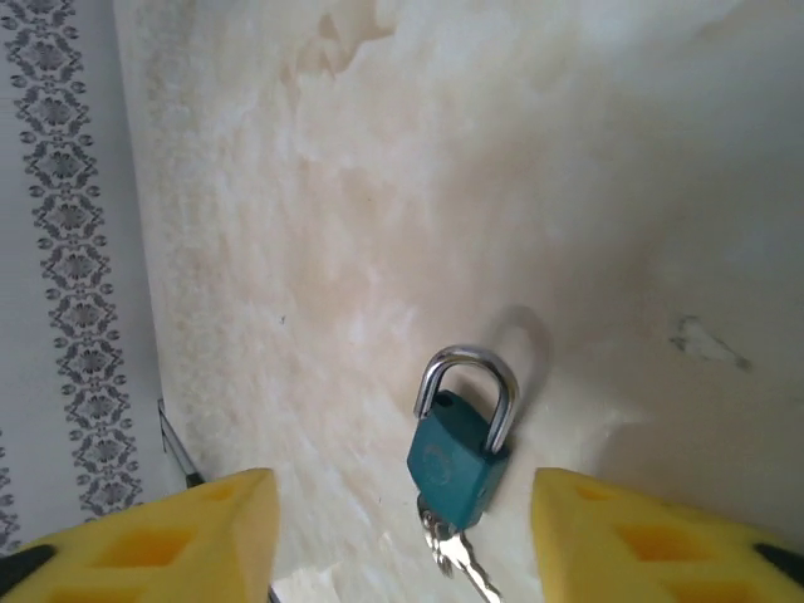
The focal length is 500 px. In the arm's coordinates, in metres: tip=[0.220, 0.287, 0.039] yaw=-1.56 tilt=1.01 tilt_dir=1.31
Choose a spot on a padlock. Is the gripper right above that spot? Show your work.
Padlock: at (459, 455)
Spot straight below the gripper: (507, 454)
Gap right in the picture ≈ -0.010 m
Gap up in the picture ≈ -0.004 m
Picture right, in the arm's axes = (cos(yaw), sin(yaw)) = (cos(-1.56), sin(-1.56)) = (0.011, -1.000)
Picture up, in the arm's axes = (-sin(yaw), cos(yaw)) = (1.000, 0.011)
Move = gap right × picture right + gap up × picture up = -0.010 × (0.011, -1.000) + (-0.004) × (1.000, 0.011) = (-0.004, 0.010) m
Goal = tip + move = (0.220, 0.287) + (-0.004, 0.010) = (0.216, 0.297) m
Length of the move = √((-0.004)² + 0.010²) = 0.011 m
Lined up (within 0.02 m)? 0.011 < 0.02, so yes
